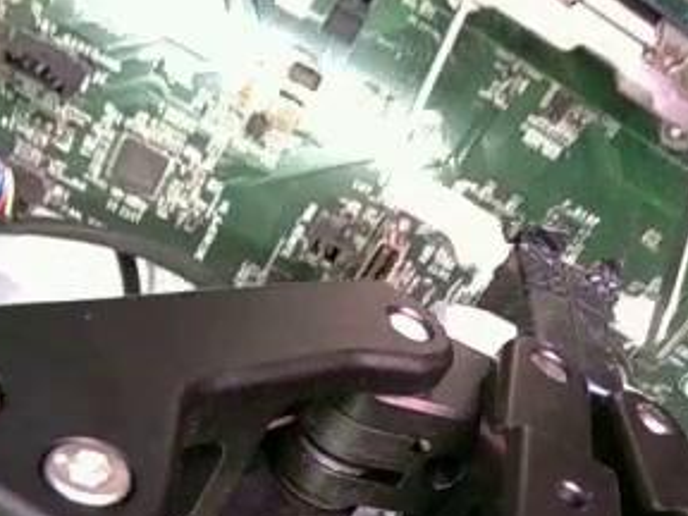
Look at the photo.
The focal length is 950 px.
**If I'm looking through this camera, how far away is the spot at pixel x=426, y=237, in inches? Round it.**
9 inches

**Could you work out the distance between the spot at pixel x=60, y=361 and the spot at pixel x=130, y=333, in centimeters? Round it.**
1 centimeter

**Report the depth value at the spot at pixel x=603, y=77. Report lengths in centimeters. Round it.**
21 centimeters

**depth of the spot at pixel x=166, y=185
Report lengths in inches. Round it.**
9 inches

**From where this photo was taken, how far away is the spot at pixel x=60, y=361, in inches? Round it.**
3 inches

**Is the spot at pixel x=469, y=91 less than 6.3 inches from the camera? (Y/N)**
N

